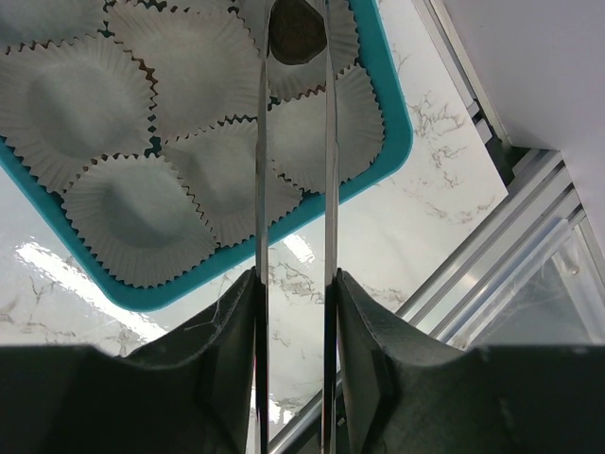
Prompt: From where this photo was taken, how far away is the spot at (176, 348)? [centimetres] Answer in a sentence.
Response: Looking through the camera, the spot at (176, 348) is about 7.4 cm away.

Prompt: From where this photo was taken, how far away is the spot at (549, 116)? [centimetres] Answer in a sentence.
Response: Looking through the camera, the spot at (549, 116) is about 31.6 cm away.

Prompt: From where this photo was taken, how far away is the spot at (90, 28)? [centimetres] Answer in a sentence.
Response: Looking through the camera, the spot at (90, 28) is about 16.7 cm away.

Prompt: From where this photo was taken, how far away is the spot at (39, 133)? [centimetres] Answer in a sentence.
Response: Looking through the camera, the spot at (39, 133) is about 18.8 cm away.

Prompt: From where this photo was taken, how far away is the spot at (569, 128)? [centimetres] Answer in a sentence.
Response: Looking through the camera, the spot at (569, 128) is about 31.2 cm away.

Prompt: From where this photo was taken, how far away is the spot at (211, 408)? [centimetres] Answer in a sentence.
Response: Looking through the camera, the spot at (211, 408) is about 6.8 cm away.

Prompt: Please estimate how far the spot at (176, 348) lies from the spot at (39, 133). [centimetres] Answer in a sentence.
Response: The actual distance between the spot at (176, 348) and the spot at (39, 133) is close to 17.3 cm.

